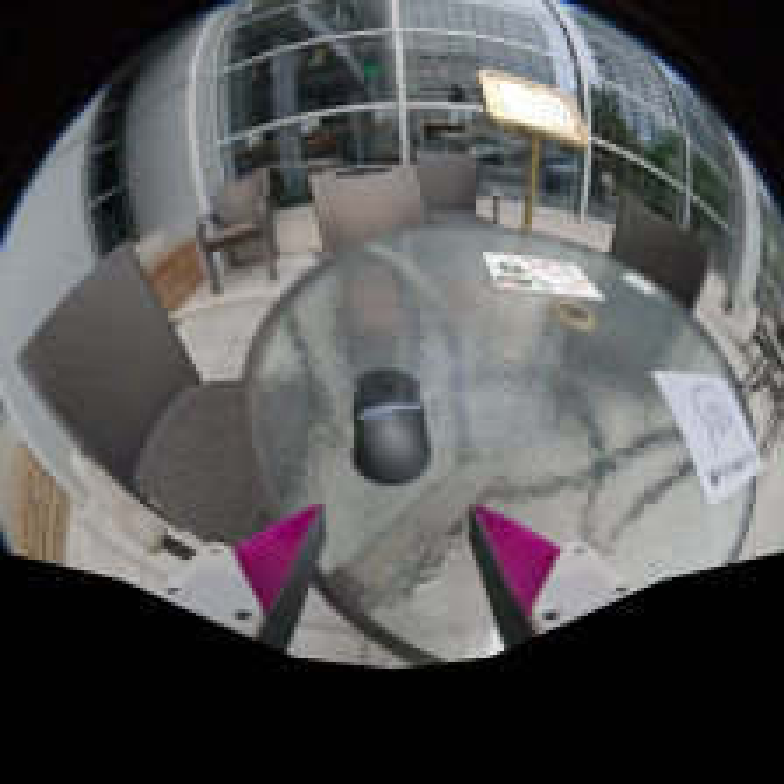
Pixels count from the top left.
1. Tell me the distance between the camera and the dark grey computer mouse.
9.1 inches
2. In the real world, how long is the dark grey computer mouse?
3.8 inches
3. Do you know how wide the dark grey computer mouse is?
2.2 inches
